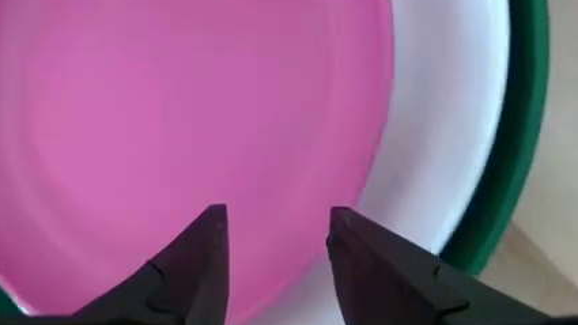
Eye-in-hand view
- Tell me the depth offset from the spot at column 540, row 158 to the spot at column 64, row 214.
- 3 cm.
- I'm trying to tell which is farther from the camera, the spot at column 558, row 7 or the spot at column 169, row 166.
[A] the spot at column 558, row 7
[B] the spot at column 169, row 166
- B
- Nearer to camera: the spot at column 264, row 65, or the spot at column 503, row 169?
[A] the spot at column 264, row 65
[B] the spot at column 503, row 169
- B
- Can you tell how far the spot at column 93, row 48 is from the camera?
[A] 9 cm
[B] 19 cm
- B
